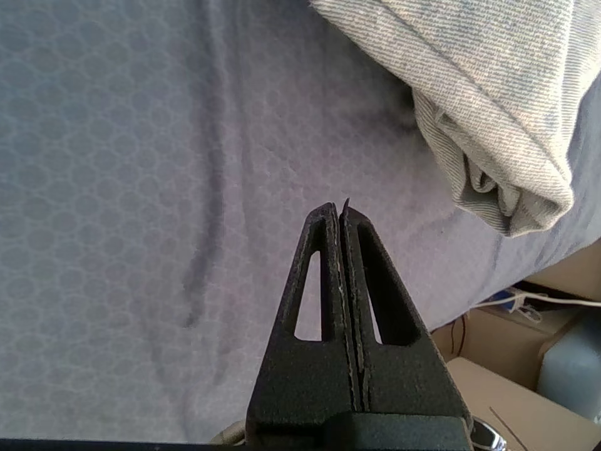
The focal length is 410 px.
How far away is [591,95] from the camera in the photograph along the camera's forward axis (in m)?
0.368

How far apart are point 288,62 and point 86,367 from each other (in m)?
0.145

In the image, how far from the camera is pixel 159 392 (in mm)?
169

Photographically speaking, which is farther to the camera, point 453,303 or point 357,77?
point 453,303

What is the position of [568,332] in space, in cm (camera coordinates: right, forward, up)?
(81.8, 123.1, -32.9)

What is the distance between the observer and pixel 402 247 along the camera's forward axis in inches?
9.97

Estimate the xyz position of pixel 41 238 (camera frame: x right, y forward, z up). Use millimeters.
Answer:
(-82, 128, -4)

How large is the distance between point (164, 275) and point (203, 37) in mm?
90

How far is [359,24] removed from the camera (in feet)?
0.479

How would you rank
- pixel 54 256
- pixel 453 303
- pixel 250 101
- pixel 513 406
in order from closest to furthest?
pixel 54 256
pixel 250 101
pixel 453 303
pixel 513 406

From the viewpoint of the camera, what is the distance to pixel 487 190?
0.203m

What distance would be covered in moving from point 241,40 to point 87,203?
0.084 meters

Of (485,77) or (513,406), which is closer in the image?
(485,77)

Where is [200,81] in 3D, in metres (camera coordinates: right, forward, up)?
(-0.037, 0.152, 0.053)

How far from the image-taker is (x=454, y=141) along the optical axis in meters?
0.183

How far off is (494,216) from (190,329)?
0.517 ft

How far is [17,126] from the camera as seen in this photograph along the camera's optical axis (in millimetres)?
119

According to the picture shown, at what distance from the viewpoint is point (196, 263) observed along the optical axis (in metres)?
0.167

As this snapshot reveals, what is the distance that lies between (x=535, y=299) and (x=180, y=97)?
150.2 cm

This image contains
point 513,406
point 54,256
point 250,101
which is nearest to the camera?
point 54,256

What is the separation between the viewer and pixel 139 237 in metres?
0.149

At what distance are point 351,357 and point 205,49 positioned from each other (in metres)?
0.125
